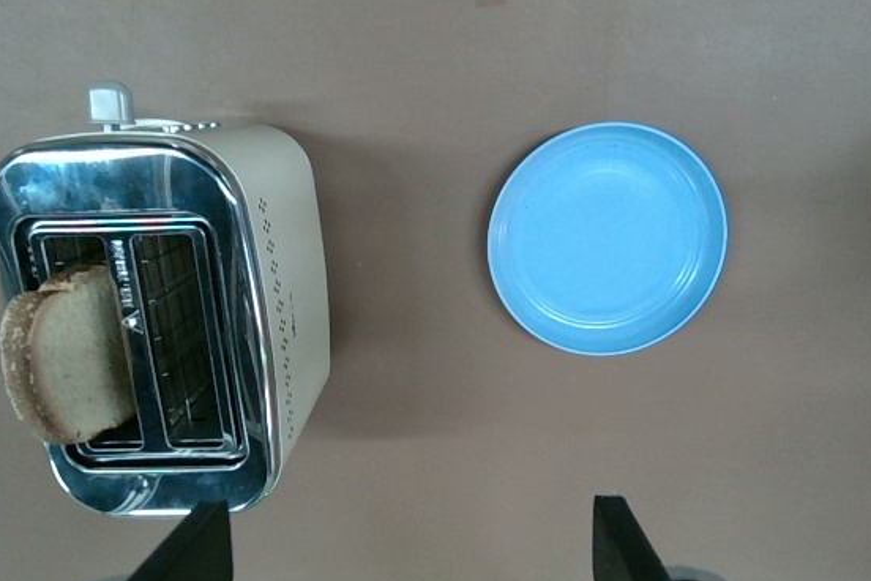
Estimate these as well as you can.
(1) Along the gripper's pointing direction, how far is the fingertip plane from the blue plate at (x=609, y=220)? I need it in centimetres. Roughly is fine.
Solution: 36 centimetres
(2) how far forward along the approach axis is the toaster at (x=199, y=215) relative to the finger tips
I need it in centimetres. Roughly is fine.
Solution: 19 centimetres
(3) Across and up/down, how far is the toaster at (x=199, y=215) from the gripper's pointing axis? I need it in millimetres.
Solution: Left by 134 millimetres, up by 82 millimetres
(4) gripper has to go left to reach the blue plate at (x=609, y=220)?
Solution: No
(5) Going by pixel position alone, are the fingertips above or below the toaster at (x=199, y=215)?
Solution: Below
